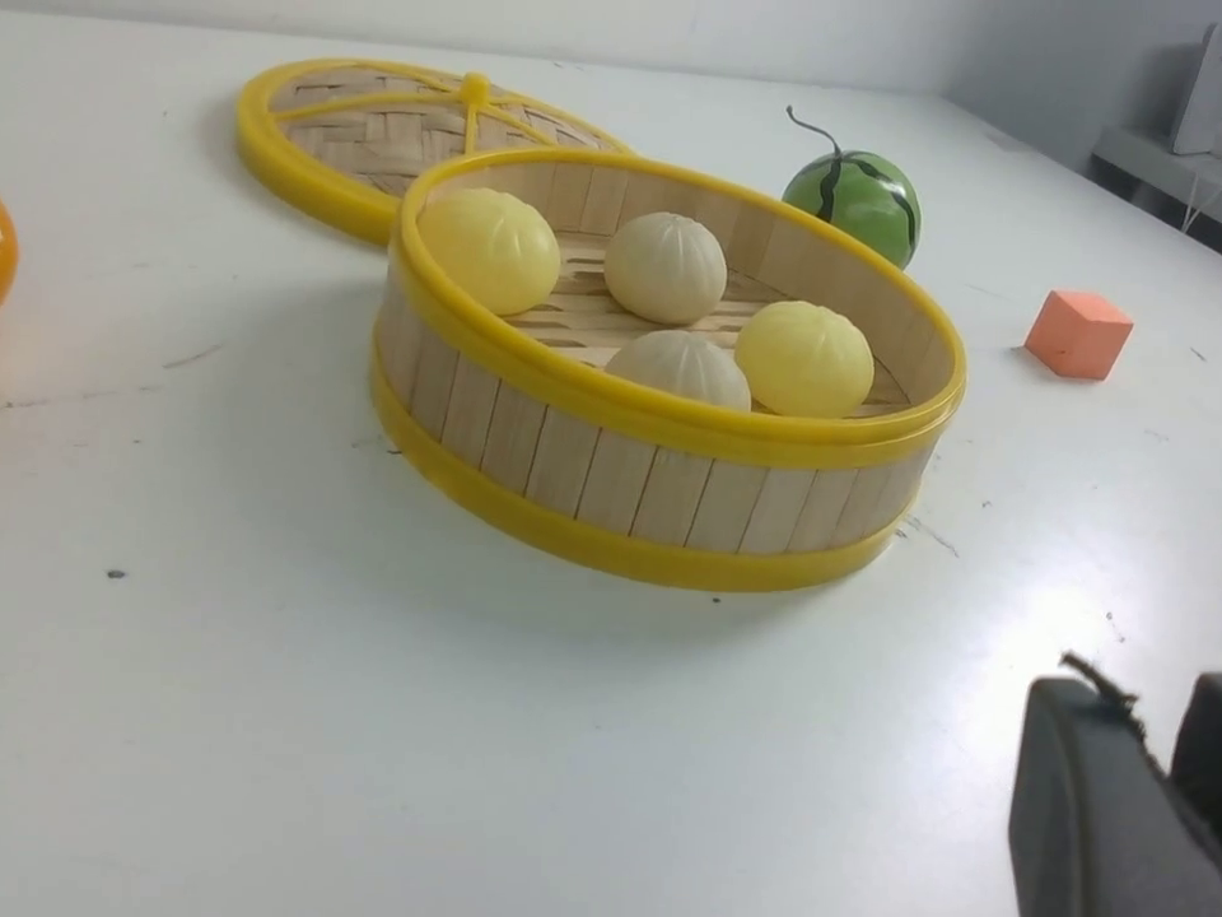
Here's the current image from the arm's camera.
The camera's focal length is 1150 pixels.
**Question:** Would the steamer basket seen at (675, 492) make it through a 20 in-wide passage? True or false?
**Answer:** True.

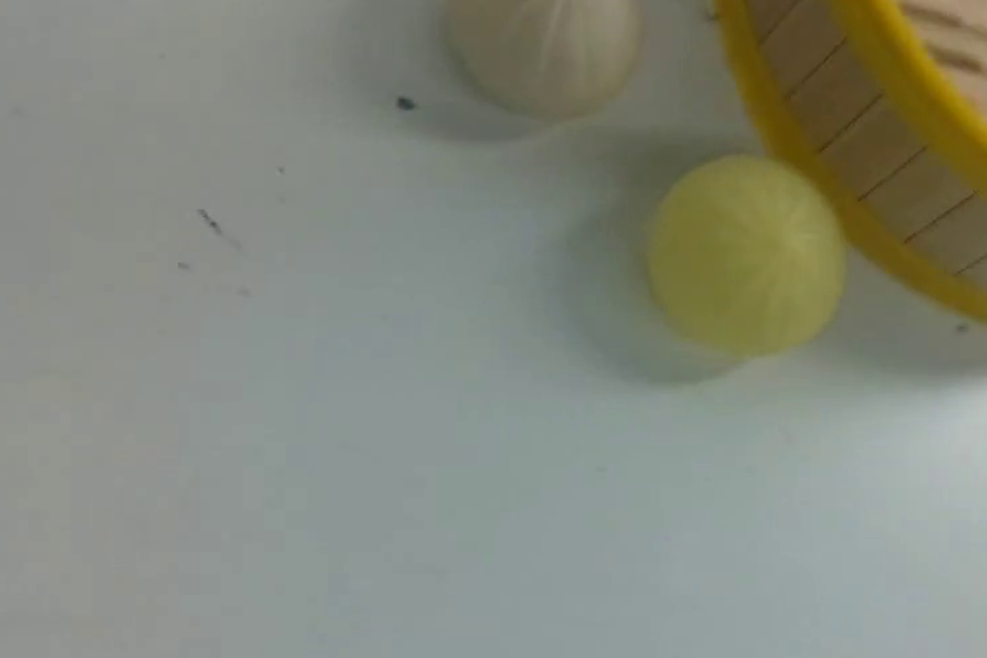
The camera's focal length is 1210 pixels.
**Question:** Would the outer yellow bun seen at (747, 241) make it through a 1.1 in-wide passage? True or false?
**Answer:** False.

